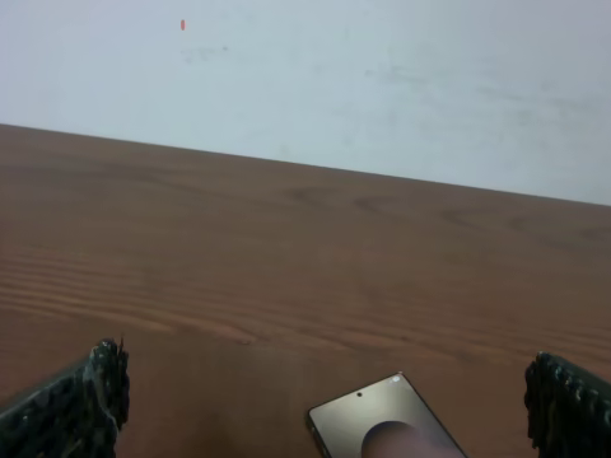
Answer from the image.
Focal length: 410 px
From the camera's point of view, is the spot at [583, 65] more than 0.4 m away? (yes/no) Yes.
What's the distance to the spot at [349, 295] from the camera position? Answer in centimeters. Somewhere near 37.6 cm.
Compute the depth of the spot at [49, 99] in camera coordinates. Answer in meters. About 0.605 m from the camera.
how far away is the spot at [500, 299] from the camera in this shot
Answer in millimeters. About 391 mm.
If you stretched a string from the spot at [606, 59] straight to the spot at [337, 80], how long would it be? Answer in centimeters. Around 36.4 cm.
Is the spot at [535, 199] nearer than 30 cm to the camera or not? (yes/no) No.
